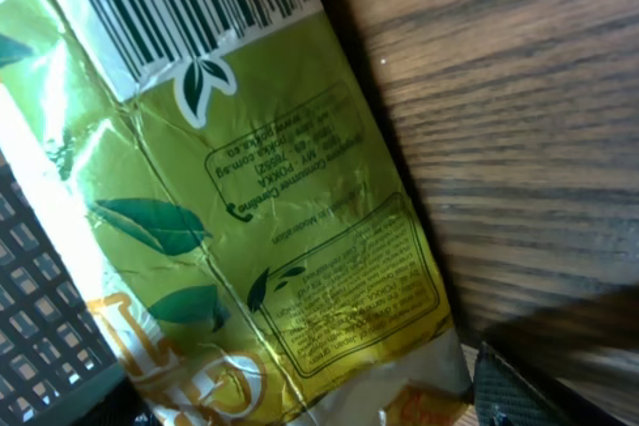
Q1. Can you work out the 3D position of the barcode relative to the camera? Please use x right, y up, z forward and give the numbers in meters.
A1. -0.020, 0.025, 0.056

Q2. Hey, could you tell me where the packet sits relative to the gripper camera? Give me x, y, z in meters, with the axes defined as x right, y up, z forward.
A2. -0.022, 0.016, 0.058

